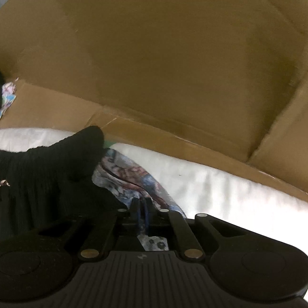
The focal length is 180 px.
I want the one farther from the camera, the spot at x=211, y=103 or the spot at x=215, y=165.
the spot at x=215, y=165
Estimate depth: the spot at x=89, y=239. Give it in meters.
approximately 0.065 metres
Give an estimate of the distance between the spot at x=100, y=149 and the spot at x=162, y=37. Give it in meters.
approximately 0.120 metres
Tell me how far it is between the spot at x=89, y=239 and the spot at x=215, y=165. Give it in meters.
approximately 0.164 metres
